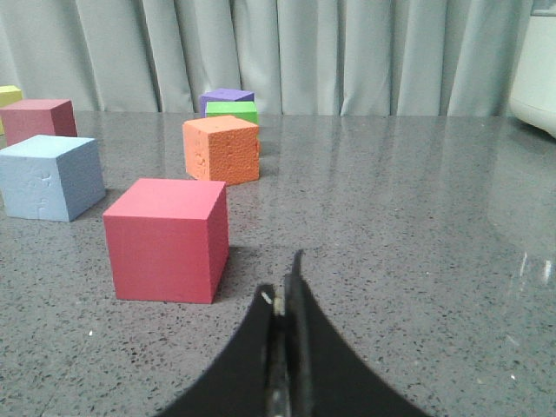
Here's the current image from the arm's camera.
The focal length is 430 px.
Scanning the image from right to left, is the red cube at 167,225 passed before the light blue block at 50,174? yes
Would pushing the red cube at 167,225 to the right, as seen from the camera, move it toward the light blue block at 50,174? no
